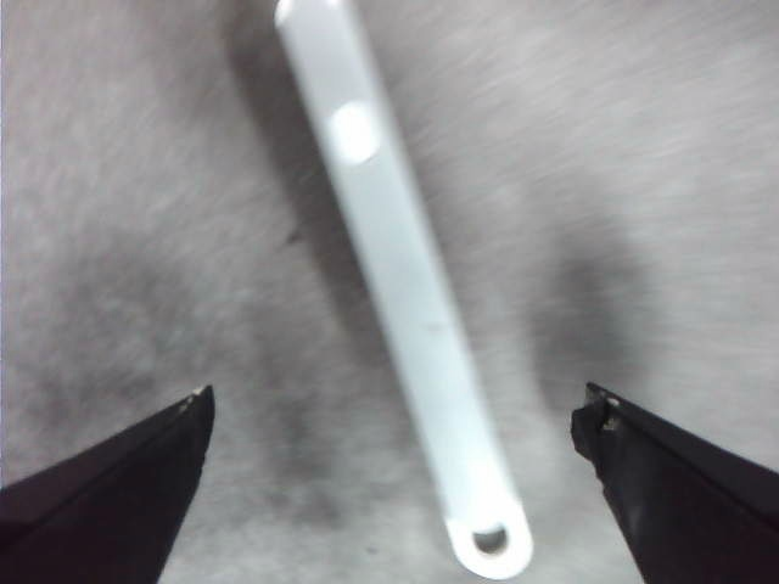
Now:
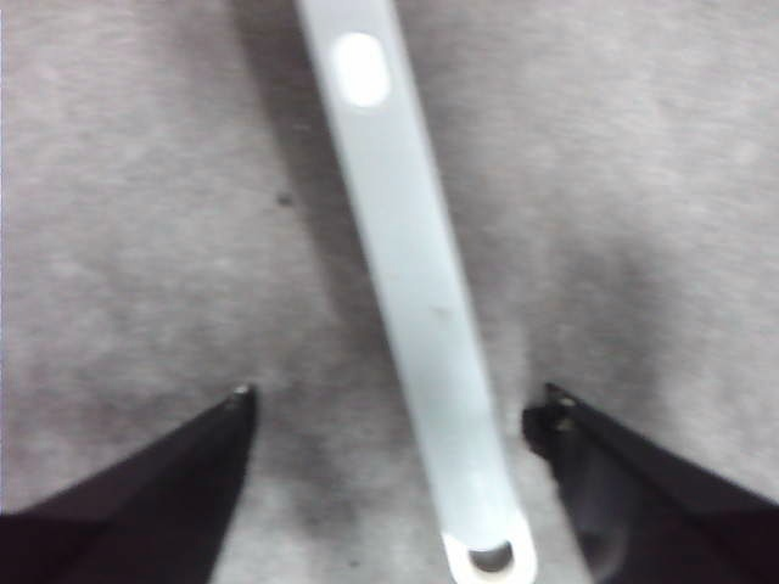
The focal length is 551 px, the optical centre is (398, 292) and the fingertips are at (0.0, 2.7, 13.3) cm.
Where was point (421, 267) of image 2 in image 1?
[417, 289]
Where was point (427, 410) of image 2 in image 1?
[426, 411]
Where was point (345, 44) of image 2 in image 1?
[341, 112]
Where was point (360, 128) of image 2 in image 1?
[358, 182]
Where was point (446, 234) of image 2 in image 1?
[433, 263]
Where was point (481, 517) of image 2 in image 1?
[480, 502]
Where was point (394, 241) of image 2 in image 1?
[392, 268]
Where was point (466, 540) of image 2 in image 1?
[469, 524]
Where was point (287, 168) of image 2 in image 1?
[295, 211]
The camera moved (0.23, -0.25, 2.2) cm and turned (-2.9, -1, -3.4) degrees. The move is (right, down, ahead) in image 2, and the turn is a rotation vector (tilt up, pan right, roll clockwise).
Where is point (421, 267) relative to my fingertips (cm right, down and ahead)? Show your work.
In image 1: (417, 289)
Lens distortion: small
Without the rotation = (417, 289) rotated by (2.9, 1, 3.4) degrees = (428, 263)
Shift in x = 428 − 421 = 7 px, too small to triangulate
Depth by eye ≈ 12.4 cm
Right of the camera = (x − centre x) × depth / focal length = (421 − 398) × 12.4 / 551 = 0.5 cm
Down from the camera = (y − centre y) × depth / focal length = (267 − 292) × 12.4 / 551 = -0.6 cm
Offset = (right, down, depth) − fingertips = (0.5, -0.6, 12.4) − (0.0, 2.7, 13.3) = (0.5, -3.3, -0.9) cm
Is that point where the fingertips would close? no
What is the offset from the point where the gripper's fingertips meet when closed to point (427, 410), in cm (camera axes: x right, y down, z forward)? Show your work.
In image 1: (426, 411)
Lens distortion: small
Without the rotation = (426, 411) rotated by (2.9, 1, 3.4) degrees = (429, 384)
Shift in y = 384 − 410 = -26 px
Pixels from centre = 384 − 292 = 92 px
Depth = (focal length × move down − pixels from centre × move ahead) / shift = (551 × (-0.25) − 92 × 2.2) / (-26) = (-137.75 − 202.4) / (-26) = -340.15 / (-26) = 13.1 cm
Right of the camera = (x − centre x) × depth / focal length = (427 − 398) × 13.1 / 551 = 0.7 cm
Down from the camera = (y − centre y) × depth / focal length = (410 − 292) × 13.1 / 551 = 2.8 cm
Offset = (right, down, depth) − fingertips = (0.7, 2.8, 13.1) − (0.0, 2.7, 13.3) = (0.7, 0.1, -0.2) cm
Is that point where the fingertips would close? yes
